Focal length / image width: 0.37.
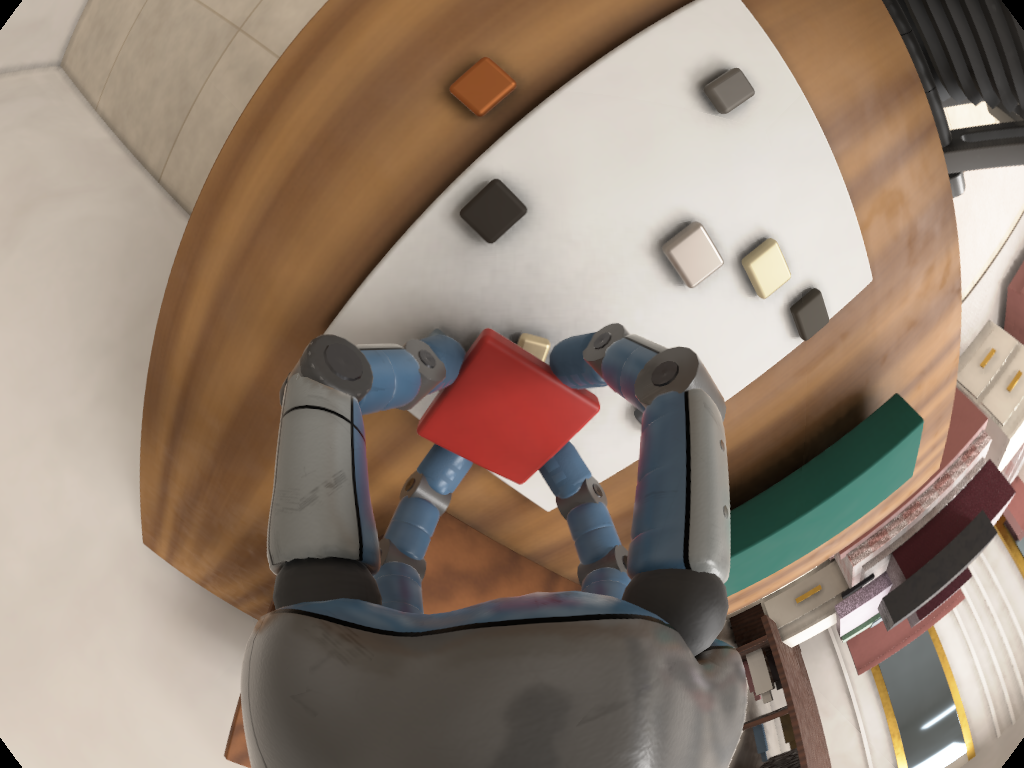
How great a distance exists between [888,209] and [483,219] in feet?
0.663

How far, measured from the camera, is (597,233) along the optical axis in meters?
0.121

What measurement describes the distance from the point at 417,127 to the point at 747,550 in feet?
0.852

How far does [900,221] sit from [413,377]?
0.796 feet

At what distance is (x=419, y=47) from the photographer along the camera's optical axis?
0.090 meters

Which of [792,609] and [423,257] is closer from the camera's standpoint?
[423,257]

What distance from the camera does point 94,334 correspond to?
0.416 metres

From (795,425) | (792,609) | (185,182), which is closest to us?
(795,425)

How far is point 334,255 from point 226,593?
0.545 metres

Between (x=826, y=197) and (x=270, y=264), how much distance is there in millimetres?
238

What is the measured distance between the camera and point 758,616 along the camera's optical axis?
2177mm

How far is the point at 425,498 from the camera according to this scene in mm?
121

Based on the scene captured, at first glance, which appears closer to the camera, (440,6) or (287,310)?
(440,6)

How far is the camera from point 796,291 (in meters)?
0.127

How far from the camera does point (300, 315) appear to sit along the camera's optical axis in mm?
147

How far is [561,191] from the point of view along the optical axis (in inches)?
4.46

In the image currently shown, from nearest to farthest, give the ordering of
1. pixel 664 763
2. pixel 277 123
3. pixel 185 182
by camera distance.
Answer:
1. pixel 664 763
2. pixel 277 123
3. pixel 185 182

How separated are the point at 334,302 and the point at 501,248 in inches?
2.95

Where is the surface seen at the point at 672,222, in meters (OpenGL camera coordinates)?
(0.057, 0.058, -0.117)

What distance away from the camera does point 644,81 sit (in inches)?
3.54

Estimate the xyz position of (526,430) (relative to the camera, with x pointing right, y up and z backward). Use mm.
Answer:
(5, -15, -119)

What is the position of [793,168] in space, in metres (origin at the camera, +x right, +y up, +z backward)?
(0.109, 0.084, -0.099)

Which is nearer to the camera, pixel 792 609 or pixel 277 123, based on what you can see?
pixel 277 123
